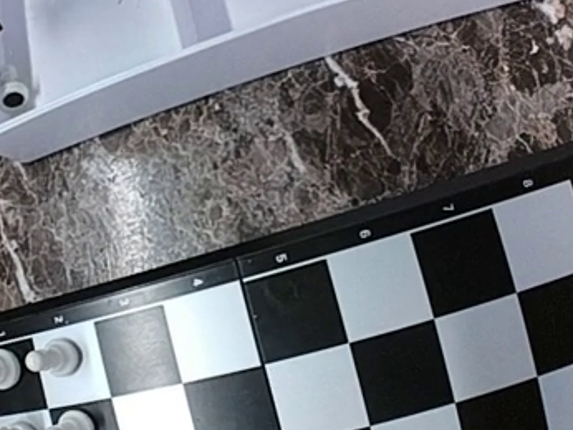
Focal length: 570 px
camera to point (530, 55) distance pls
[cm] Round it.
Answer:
Looks like 22 centimetres.
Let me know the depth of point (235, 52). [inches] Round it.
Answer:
That's 8 inches.
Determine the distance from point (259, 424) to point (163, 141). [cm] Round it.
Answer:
approx 12 centimetres
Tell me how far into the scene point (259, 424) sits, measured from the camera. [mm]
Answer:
The depth is 200 millimetres.
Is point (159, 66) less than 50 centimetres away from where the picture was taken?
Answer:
yep
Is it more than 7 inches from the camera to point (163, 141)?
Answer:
yep
